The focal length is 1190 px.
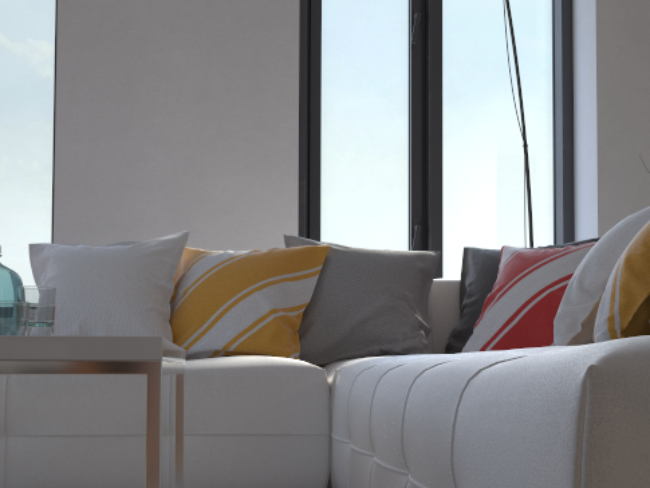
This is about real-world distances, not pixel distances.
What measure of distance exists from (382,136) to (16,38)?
1.71 m

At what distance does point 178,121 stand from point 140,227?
1.55 feet

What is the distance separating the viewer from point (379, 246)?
216 inches

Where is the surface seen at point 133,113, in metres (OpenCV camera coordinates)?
(-0.79, -0.54, 5.00)

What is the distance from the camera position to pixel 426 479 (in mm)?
1623

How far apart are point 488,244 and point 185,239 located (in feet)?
6.57

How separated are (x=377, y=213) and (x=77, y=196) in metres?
1.39

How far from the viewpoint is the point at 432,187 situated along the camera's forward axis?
5421mm

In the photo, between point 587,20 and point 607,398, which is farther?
point 587,20

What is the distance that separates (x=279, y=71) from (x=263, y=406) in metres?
2.29

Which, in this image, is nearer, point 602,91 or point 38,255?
point 38,255

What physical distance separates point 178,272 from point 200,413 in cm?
100

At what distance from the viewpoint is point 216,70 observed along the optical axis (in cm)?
505

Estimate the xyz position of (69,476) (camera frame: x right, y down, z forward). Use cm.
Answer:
(-65, 59, 303)

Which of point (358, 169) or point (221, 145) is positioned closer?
point (221, 145)

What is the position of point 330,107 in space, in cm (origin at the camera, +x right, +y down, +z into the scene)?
(3, -63, 555)

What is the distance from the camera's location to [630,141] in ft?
17.0

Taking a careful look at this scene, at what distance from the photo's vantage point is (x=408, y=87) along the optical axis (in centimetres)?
559

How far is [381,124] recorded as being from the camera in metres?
5.56

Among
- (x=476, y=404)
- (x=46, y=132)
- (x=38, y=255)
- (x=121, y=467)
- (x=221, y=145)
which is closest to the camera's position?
(x=476, y=404)

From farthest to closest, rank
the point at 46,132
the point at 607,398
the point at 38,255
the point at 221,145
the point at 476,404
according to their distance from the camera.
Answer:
the point at 46,132
the point at 221,145
the point at 38,255
the point at 476,404
the point at 607,398

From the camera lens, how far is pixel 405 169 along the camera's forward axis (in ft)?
18.2

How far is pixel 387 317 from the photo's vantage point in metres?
3.79
